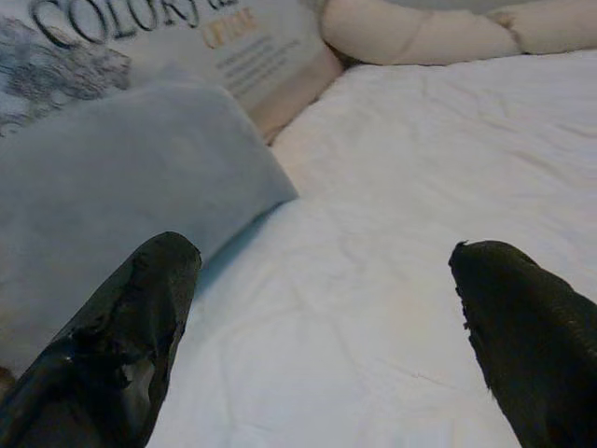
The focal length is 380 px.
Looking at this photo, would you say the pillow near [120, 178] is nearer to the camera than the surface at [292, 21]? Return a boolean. true
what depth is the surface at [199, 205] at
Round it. 41 centimeters
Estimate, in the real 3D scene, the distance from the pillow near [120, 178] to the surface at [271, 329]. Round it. 20 centimeters
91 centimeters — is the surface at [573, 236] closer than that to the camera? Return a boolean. true
